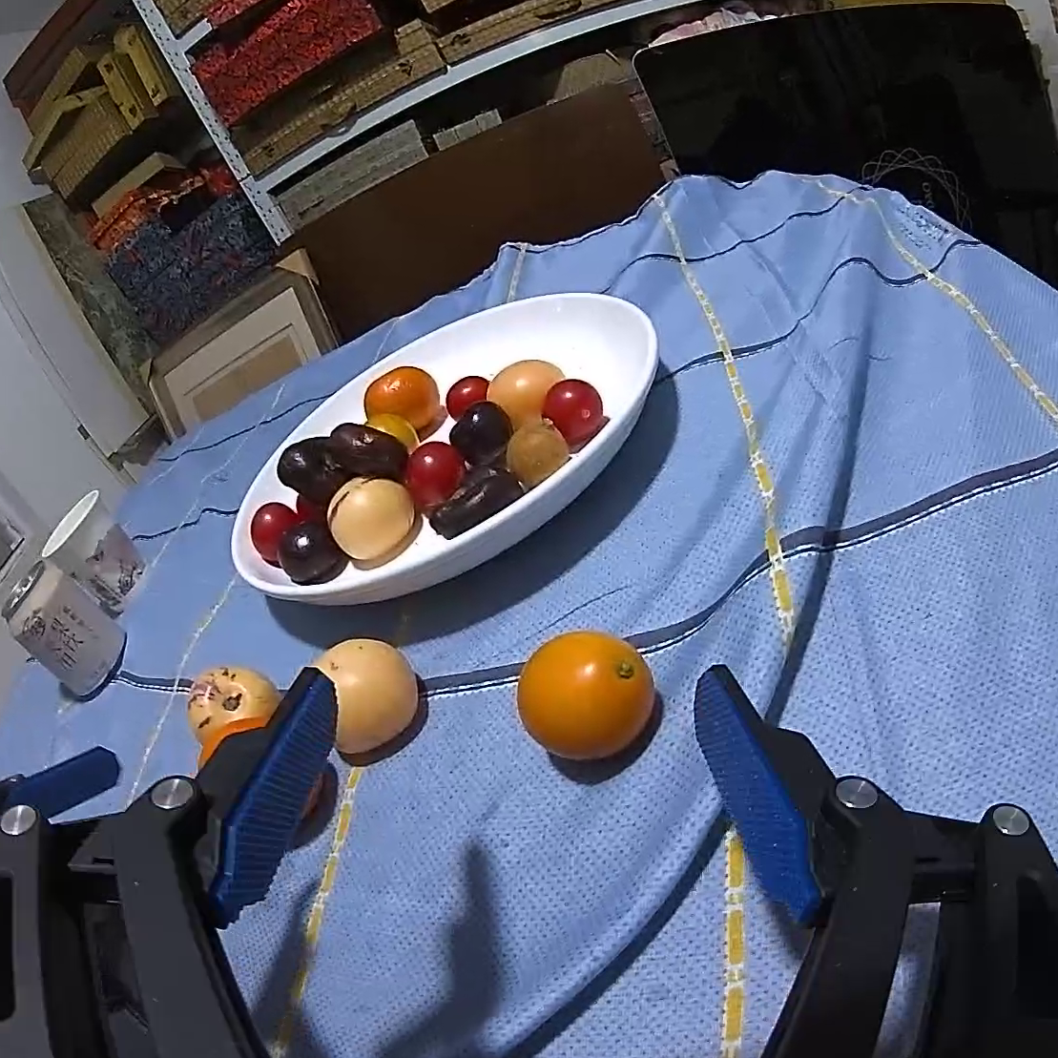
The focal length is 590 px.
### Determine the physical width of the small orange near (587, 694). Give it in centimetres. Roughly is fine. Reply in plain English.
The true width of the small orange near (587, 694) is 4 cm.

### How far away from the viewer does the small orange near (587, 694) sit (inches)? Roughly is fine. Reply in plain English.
Along the camera's viewing axis, the small orange near (587, 694) is 6 in out.

